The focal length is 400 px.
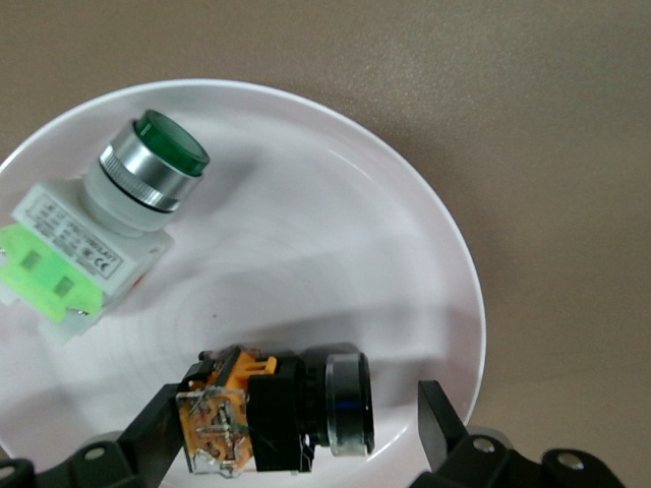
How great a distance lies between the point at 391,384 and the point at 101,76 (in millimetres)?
156

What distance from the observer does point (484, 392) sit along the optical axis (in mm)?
164

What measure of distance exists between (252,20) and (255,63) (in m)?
0.013

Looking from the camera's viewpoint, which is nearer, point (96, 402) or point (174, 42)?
point (174, 42)

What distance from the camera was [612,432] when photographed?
16.9cm

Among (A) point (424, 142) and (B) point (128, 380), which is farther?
(B) point (128, 380)

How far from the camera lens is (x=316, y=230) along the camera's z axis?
0.474ft

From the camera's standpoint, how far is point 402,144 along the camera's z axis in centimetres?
13.8

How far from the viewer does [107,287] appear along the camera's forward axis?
11.9 centimetres

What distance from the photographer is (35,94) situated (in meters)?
0.133

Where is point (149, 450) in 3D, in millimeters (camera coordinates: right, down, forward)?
(-55, 63, 119)

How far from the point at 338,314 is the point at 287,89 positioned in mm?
84

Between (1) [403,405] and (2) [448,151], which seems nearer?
(2) [448,151]

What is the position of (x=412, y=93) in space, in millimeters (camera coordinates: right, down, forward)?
(29, -52, 133)

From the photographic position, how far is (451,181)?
14.1 cm

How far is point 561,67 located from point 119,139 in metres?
0.143

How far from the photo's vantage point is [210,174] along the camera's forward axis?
13.8 cm

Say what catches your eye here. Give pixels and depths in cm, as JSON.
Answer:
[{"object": "orange switch", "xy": [274, 412], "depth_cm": 13.3}]
